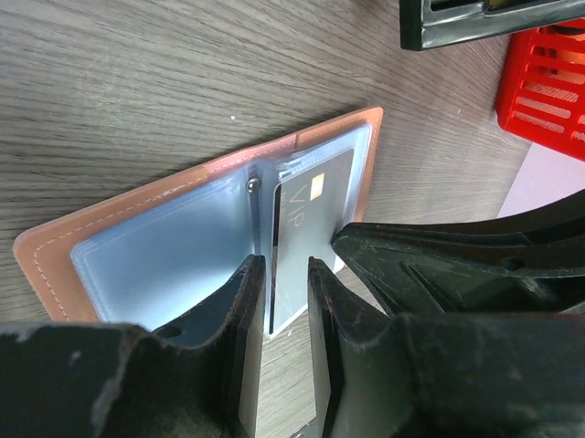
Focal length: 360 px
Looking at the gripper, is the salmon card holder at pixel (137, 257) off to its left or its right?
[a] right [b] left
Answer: b
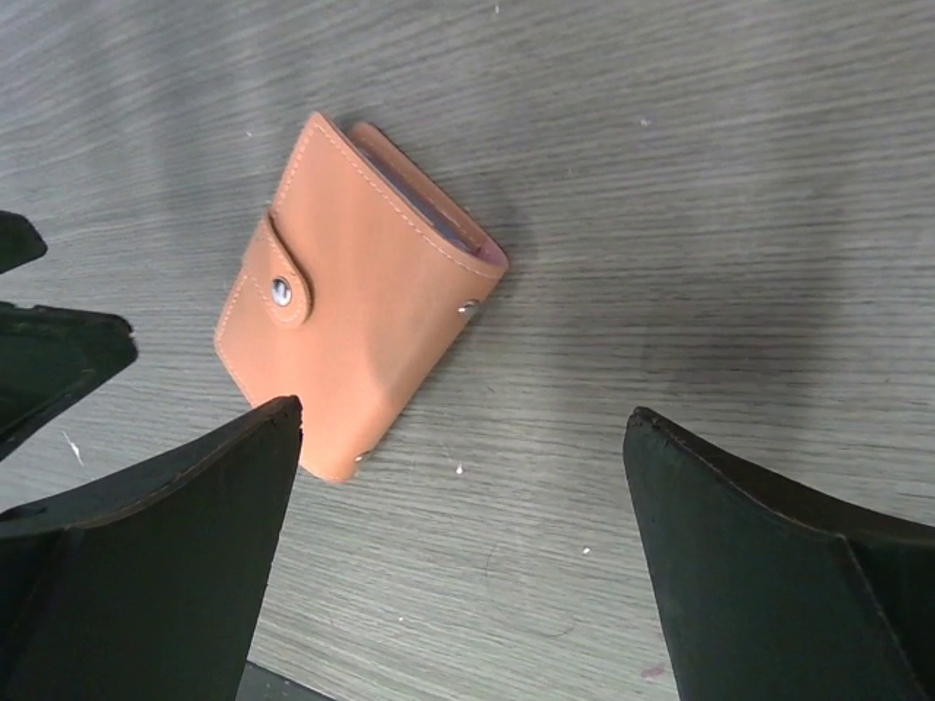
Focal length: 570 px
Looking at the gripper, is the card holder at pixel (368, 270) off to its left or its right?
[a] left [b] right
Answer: a
